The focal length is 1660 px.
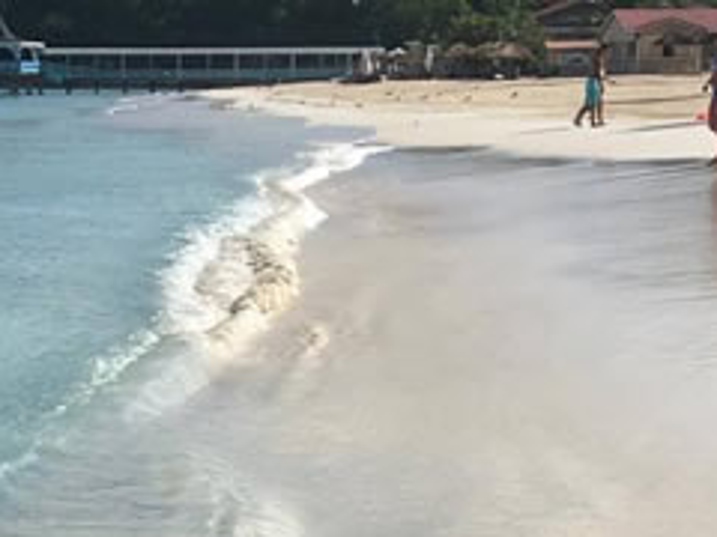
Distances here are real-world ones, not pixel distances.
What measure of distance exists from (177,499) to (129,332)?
4.65 metres

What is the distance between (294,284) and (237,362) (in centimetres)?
320

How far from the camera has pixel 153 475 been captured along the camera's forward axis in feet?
25.3

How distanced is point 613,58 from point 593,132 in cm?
4702

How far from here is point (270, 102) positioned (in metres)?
70.8

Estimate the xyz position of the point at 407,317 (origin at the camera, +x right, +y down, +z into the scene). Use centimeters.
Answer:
(32, 33, 1164)

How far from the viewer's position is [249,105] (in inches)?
2757

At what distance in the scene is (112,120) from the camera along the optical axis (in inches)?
2484

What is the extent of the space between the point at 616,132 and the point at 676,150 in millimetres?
5493

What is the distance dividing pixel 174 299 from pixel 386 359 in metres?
3.49

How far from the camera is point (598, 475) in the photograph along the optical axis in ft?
23.6

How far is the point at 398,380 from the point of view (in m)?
9.52

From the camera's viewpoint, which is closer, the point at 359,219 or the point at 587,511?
the point at 587,511

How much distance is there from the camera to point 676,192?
20.0m

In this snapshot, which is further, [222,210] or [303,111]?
[303,111]

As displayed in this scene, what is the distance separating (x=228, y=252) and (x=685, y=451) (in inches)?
353

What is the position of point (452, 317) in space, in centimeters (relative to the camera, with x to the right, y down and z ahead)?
(61, 33, 1154)

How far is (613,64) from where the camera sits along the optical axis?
260 ft

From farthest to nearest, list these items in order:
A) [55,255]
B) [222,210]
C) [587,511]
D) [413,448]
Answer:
[222,210], [55,255], [413,448], [587,511]

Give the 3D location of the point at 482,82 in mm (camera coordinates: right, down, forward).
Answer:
(5652, -8760, 79574)

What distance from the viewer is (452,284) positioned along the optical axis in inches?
514

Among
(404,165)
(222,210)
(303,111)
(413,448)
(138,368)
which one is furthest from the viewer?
(303,111)
